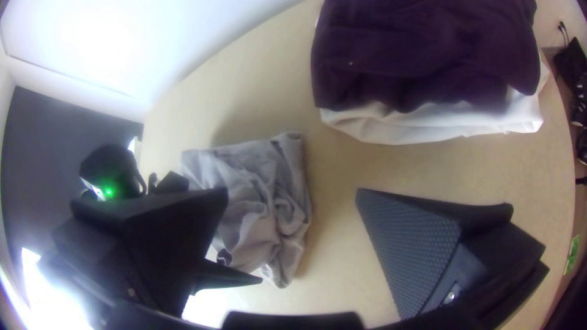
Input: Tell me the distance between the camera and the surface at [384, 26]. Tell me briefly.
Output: Roughly 6 inches.
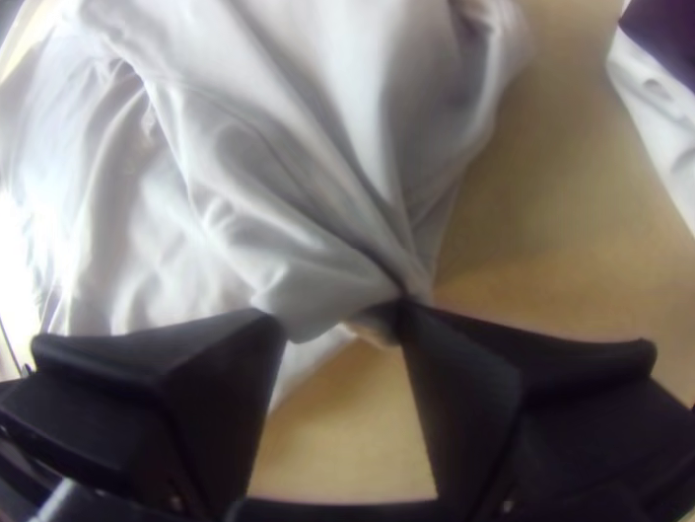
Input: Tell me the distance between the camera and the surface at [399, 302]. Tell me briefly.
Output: Roughly 4 inches.
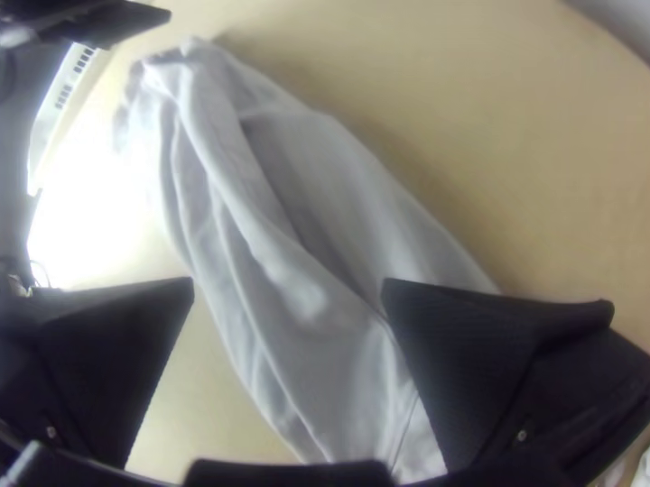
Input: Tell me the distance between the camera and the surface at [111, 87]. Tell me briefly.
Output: Roughly 14 inches.
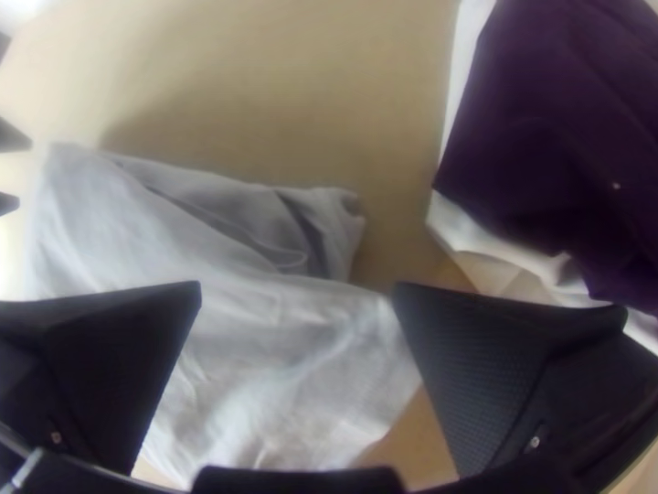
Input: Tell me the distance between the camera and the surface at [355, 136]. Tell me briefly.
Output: Roughly 7 inches.
